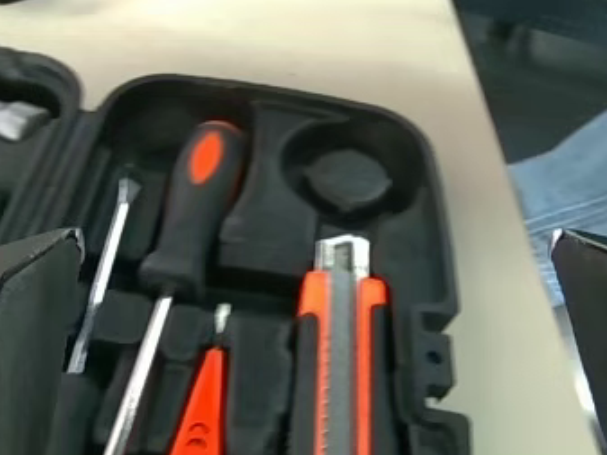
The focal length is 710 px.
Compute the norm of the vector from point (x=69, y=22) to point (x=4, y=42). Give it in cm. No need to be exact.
3
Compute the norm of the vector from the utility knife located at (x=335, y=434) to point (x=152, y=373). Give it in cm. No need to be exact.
6
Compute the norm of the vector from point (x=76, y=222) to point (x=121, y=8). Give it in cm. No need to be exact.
16
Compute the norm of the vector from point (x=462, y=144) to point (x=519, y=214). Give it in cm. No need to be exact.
5
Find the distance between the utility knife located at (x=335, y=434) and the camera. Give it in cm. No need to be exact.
21
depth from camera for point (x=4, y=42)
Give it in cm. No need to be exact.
33
